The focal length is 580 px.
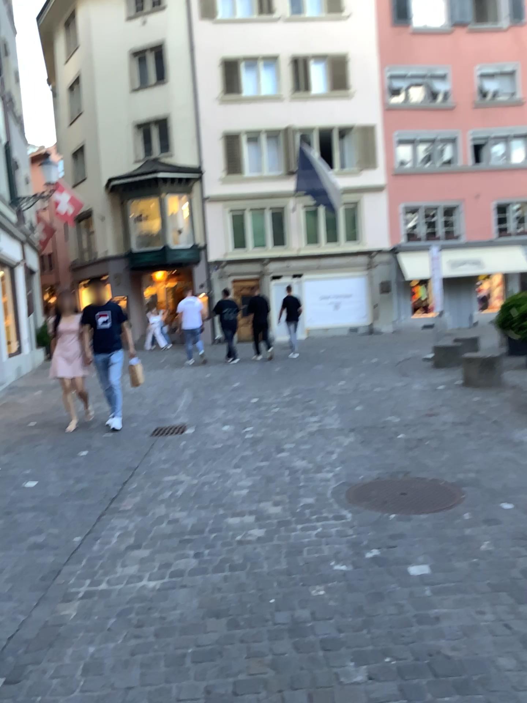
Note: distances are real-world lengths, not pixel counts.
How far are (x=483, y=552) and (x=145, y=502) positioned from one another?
217 cm

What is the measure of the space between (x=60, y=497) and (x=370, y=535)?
228cm

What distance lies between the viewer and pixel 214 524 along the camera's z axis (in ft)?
11.2

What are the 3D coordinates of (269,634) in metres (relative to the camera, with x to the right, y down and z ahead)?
(0.03, 1.12, 2.24)

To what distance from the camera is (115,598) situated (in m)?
2.64

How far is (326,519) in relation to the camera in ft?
11.0

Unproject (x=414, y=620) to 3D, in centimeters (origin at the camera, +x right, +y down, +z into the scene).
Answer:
(58, 106, 224)

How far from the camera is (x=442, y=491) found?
11.9ft

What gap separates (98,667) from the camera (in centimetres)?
214

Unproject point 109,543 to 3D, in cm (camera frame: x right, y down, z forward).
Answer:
(-86, 112, 327)

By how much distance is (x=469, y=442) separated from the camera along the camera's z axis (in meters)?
4.61

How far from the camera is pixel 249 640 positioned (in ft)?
7.28

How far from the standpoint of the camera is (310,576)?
266 centimetres

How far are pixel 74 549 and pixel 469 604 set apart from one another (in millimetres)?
2081

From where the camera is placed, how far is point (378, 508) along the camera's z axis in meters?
3.45
